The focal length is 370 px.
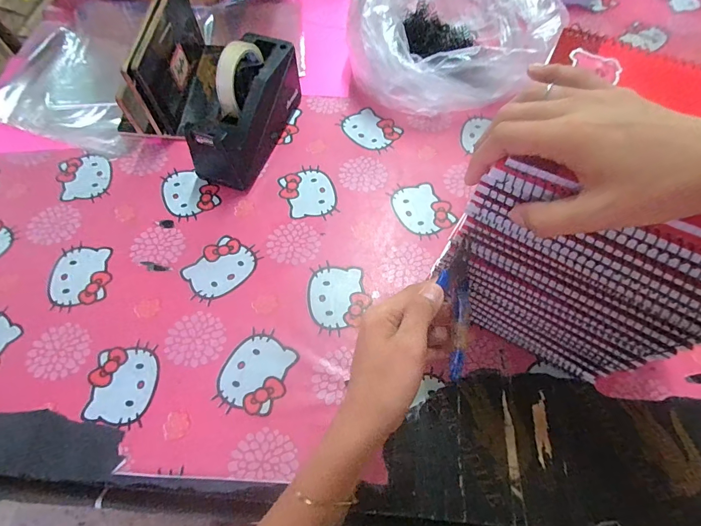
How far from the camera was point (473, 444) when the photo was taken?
1.266 ft

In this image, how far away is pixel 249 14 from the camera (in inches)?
30.21

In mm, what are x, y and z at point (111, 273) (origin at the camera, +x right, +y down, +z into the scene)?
(-301, 14, 472)

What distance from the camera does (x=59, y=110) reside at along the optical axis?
0.600 m

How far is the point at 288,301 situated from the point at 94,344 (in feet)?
0.741

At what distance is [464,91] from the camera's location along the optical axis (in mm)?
539

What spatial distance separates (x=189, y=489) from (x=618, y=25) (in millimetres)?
973

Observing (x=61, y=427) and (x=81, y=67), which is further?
(x=81, y=67)

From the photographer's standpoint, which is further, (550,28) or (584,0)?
(584,0)

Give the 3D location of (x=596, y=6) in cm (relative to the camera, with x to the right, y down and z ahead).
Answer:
(46.8, -48.8, 71.5)

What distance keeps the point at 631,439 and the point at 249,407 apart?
400mm

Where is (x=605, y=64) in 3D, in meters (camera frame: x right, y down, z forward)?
(0.189, -0.147, 0.278)

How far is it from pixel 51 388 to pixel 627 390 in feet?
2.054

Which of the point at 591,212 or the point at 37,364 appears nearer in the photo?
the point at 591,212

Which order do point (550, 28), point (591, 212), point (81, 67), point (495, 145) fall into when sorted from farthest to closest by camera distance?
point (81, 67) → point (550, 28) → point (495, 145) → point (591, 212)

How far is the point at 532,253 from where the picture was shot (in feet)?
0.983

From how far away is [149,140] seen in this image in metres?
0.574

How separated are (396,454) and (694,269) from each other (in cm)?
29.4

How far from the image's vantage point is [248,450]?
38.2cm

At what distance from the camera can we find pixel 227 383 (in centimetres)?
41.0

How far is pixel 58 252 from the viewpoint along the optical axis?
0.486m

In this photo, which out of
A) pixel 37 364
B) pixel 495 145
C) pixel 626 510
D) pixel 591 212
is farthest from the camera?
pixel 37 364

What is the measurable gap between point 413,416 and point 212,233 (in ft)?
1.101
